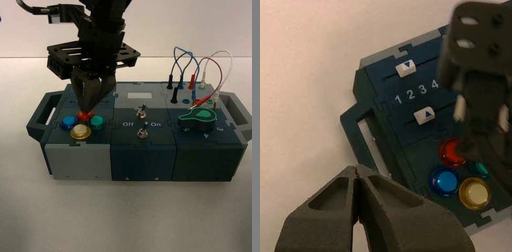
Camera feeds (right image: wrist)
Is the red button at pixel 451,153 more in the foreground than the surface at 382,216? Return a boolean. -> false
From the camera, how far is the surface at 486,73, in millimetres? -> Approximately 159 millimetres.
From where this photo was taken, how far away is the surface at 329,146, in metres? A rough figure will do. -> That's 0.38 metres.
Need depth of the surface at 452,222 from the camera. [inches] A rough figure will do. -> It's about 3 inches away.
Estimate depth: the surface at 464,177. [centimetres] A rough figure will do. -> Approximately 32 centimetres.
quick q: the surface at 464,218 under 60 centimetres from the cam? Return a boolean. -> true
